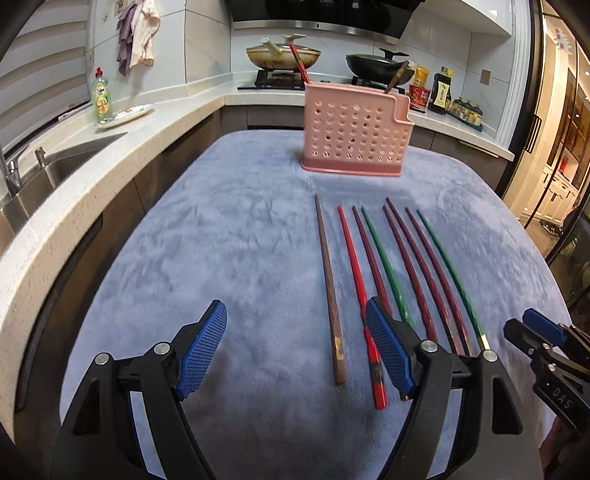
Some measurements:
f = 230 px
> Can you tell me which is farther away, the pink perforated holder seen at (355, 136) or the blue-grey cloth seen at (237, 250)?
The pink perforated holder.
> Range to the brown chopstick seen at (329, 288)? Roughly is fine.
21 cm.
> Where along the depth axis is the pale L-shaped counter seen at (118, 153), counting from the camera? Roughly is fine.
28 cm.
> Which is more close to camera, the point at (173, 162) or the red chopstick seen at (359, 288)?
The red chopstick seen at (359, 288).
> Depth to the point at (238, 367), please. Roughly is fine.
15 cm.
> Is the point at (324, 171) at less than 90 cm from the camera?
Yes.
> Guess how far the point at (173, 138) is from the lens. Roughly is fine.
40 cm.
